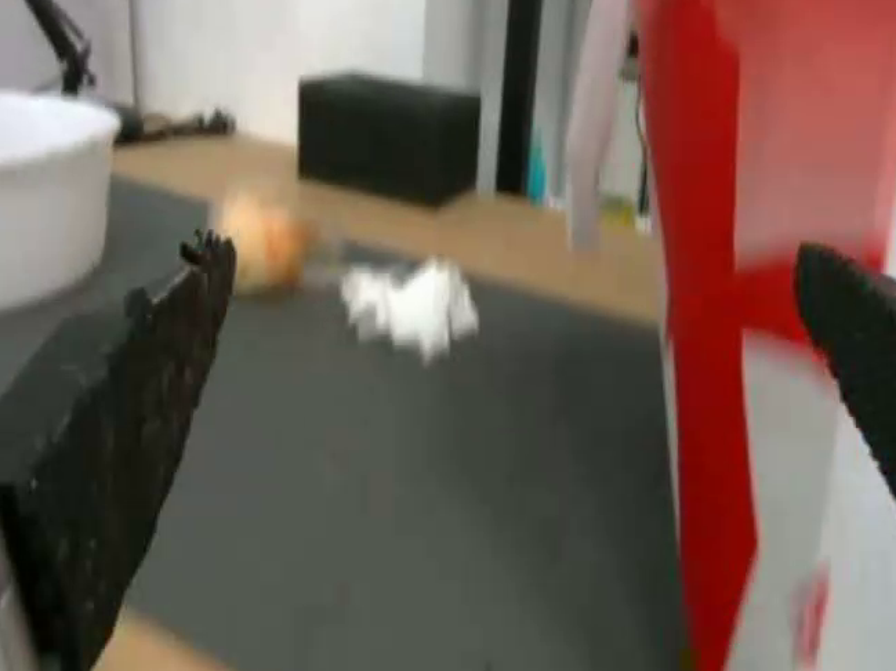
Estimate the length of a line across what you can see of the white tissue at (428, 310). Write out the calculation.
Actual span ≈ 10.4 cm
Edge pixels: (348, 318), (474, 306)
Span in pixels = √((474 − 348)² + (318 − 306)²) = 127 px
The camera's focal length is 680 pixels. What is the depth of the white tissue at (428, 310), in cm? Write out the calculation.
Depth = focal length × actual span / span in pixels = 680 × 10.4 / 127 = 55.7 cm
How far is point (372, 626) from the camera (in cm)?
30.3
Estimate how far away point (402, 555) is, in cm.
33.8
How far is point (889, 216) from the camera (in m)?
0.183
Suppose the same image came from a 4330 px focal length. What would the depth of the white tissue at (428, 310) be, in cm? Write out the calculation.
Depth = focal length × actual span / span in pixels = 4330 × 10.4 / 127 = 354.6 cm
